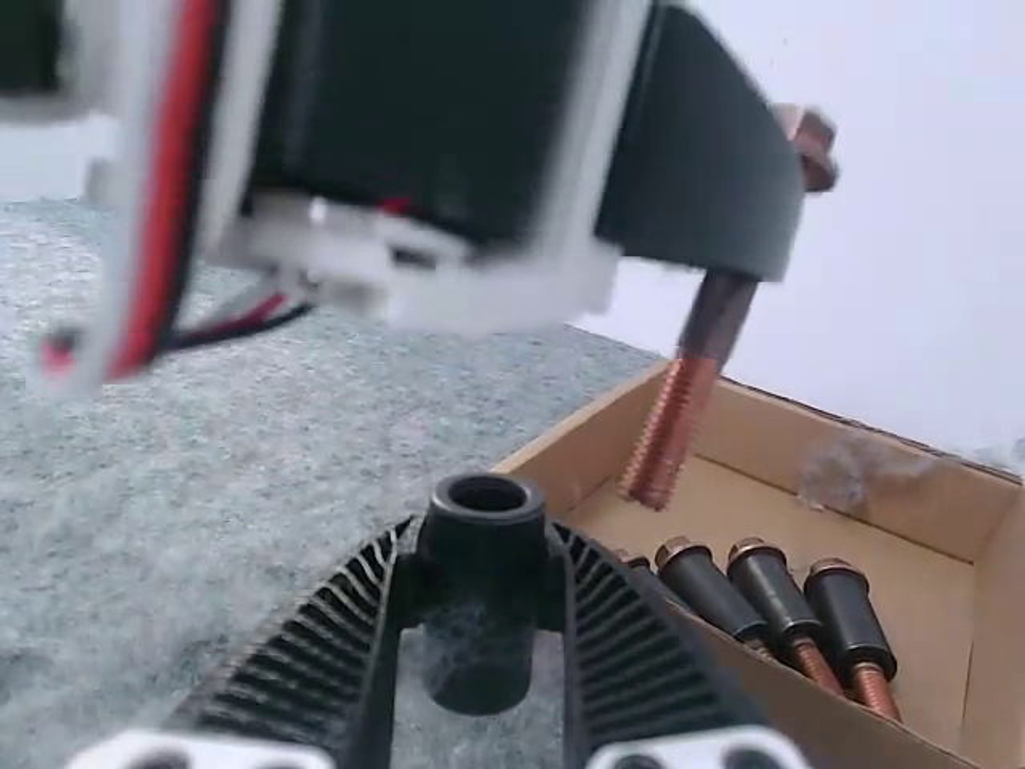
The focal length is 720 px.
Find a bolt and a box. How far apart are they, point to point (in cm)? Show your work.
Bolt: pixel (756, 567), depth ≈ 24.0 cm
Box: pixel (788, 473), depth ≈ 31.5 cm
Offset across the image ≈ 4.4 cm
Depth offset = 31.5 − 24.0 = 7.5 cm
Distance = √(offset across the image² + depth offset²) = √(4.4² + 7.5²) = 8.7 cm
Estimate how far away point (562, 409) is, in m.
0.37
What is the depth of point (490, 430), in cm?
33.6
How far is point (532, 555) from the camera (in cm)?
11.0
